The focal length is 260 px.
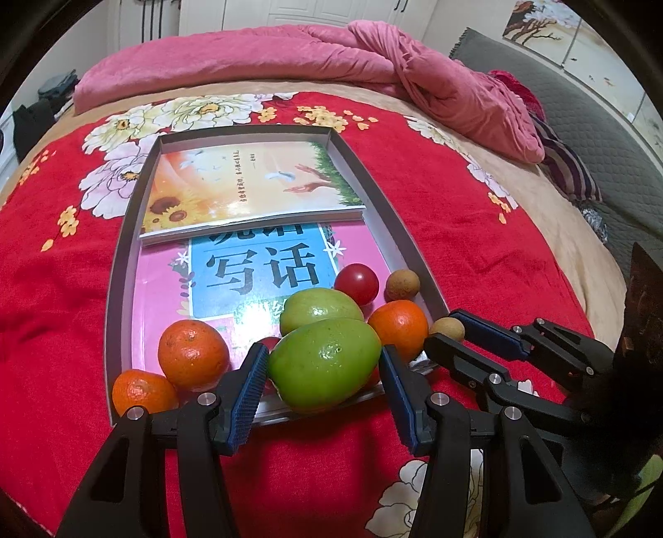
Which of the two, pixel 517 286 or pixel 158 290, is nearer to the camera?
pixel 158 290

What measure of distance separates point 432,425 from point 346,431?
0.307 ft

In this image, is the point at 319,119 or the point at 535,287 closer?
the point at 535,287

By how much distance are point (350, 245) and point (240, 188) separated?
116 millimetres

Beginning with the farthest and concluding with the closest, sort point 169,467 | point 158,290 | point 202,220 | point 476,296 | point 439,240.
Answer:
point 439,240
point 476,296
point 202,220
point 158,290
point 169,467

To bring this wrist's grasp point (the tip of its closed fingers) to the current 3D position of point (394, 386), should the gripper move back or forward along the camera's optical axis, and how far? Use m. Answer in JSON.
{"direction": "back", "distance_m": 0.040}

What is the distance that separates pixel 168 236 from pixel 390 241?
189mm

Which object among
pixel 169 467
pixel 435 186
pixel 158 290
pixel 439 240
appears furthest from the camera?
pixel 435 186

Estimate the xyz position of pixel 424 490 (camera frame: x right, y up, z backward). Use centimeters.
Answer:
(2.4, -5.2, -4.5)

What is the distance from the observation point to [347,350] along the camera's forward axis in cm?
10.3

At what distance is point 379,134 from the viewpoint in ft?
1.112

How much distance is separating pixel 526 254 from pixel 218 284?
0.370 m

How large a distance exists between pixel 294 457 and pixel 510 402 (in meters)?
0.123

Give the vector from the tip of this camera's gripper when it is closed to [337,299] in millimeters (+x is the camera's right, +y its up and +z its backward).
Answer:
(6, 26, -18)

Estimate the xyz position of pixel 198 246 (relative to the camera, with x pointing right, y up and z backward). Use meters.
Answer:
(-0.102, 0.029, -0.185)

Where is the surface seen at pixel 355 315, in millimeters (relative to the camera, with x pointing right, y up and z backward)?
(17, -19, -148)

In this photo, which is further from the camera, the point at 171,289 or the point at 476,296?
the point at 476,296

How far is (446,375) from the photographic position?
17.4 cm

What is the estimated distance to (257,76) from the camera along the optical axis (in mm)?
451

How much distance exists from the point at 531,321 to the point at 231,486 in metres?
0.321

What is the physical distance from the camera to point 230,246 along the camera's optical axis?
0.192m

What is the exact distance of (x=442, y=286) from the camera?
21.9 cm

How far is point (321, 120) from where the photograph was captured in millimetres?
333

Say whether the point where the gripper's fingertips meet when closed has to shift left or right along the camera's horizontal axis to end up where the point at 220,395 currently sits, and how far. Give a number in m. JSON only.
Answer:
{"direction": "left", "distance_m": 0.037}

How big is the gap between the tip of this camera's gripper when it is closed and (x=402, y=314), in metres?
0.053

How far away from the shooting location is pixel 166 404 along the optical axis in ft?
0.333

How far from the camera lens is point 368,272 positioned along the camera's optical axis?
0.175 metres
